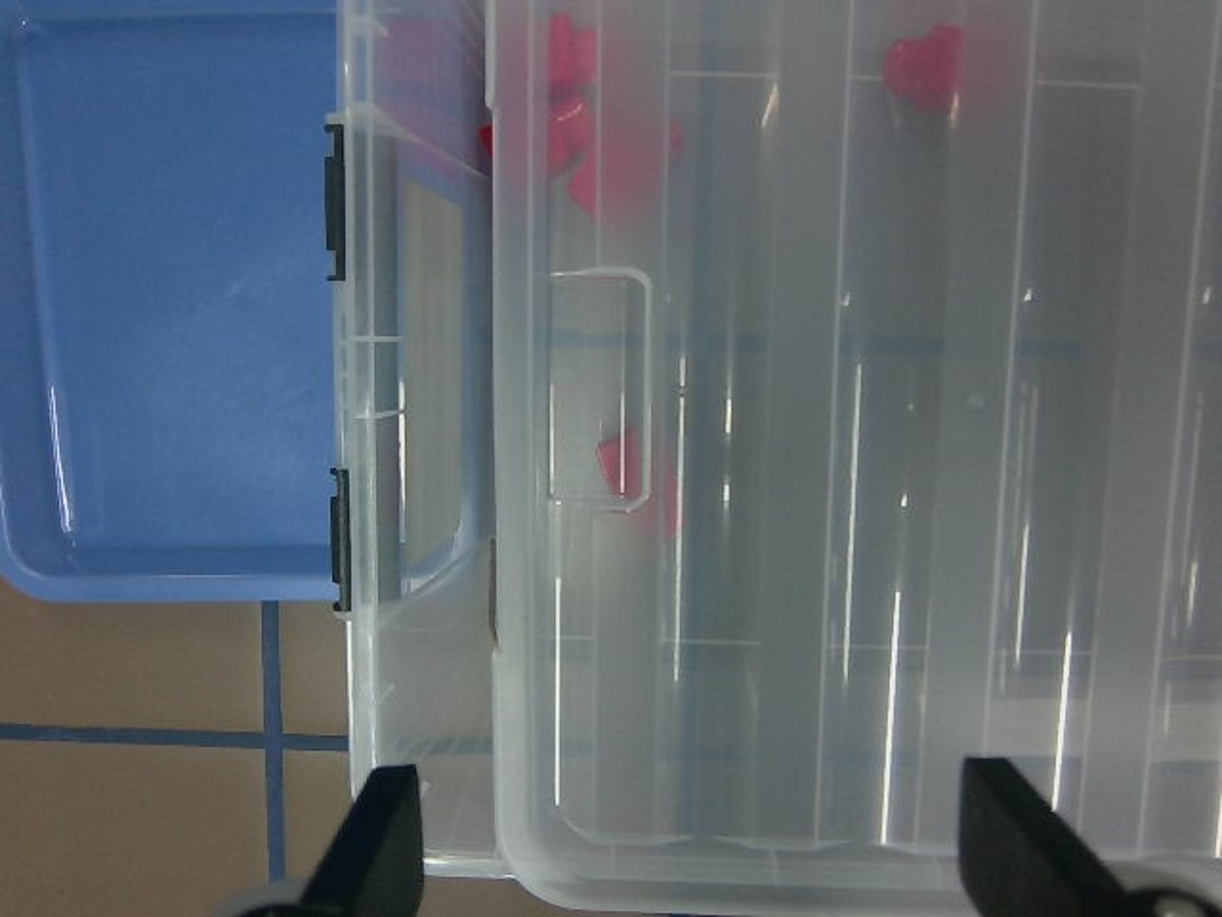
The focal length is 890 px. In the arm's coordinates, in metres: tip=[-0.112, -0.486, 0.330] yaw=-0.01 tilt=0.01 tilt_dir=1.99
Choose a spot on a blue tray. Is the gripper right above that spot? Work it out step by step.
Blue tray: pixel (167, 405)
Spot straight below the gripper: (647, 507)
Offset right in the image: about -0.260 m
Offset up in the image: about 0.061 m
Image right, in the arm's axes = (cos(yaw), sin(yaw)) = (cos(-0.01), sin(-0.01)) = (1.000, -0.010)
Image up, in the arm's axes = (-sin(yaw), cos(yaw)) = (0.010, 1.000)
Move = offset right * image right + offset up * image up = -0.260 * (1.000, -0.010) + 0.061 * (0.010, 1.000) = (-0.259, 0.064) m
New position = tip + move = (-0.112, -0.486) + (-0.259, 0.064) = (-0.371, -0.422) m
Length of the move = sqrt((-0.259)^2 + 0.064^2) = 0.267 m
Lined up (within 0.02 m)? 0.267 >= 0.02, so no
